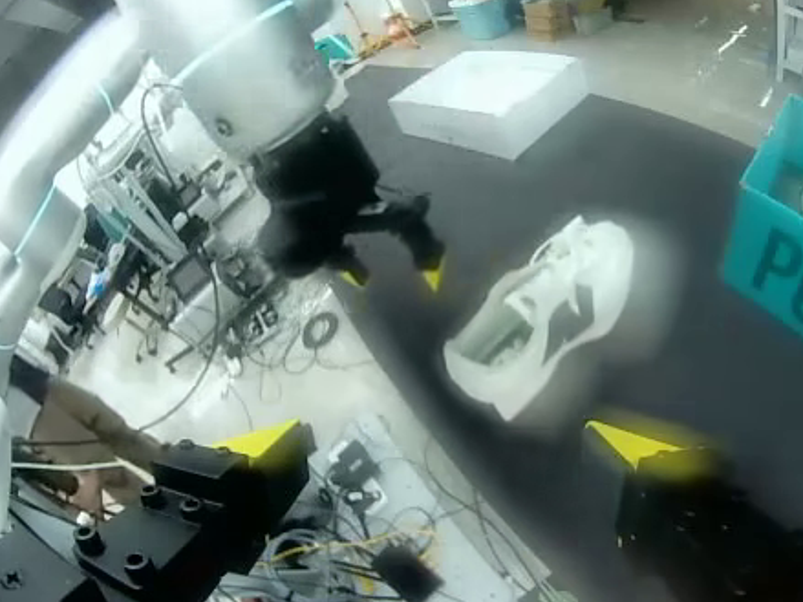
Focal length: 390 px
[request] what sideways direction should the shoe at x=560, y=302 move in to be centred in the image horizontally? Format: JSON
[reply] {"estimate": "left"}
[request] In camera terms, the target is the shoebox at x=487, y=101: what left/right, up/down and forward/back move should the shoe at x=560, y=302 make to get there? Use inches. Count right and up and forward as positive. Format: JSON
[reply] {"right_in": -1.8, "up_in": 14.8, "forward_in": 11.2}
[request] With fingers that open to 11in, is the shoe narrow enough for the gripper to close around it? Format: JSON
[reply] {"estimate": true}
